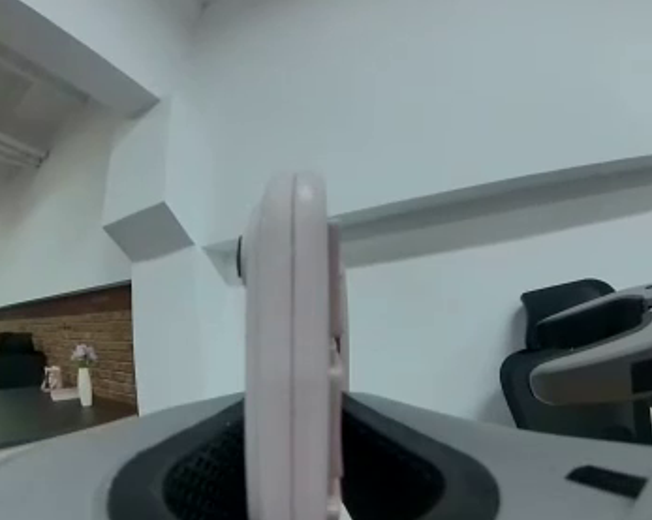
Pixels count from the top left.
The surface at x=188, y=310 is at a depth of 974 millimetres.
The surface at x=106, y=220 lies at roughly 992 millimetres from the camera.
In this image, the depth of the surface at x=145, y=342 is roughly 1033 millimetres.
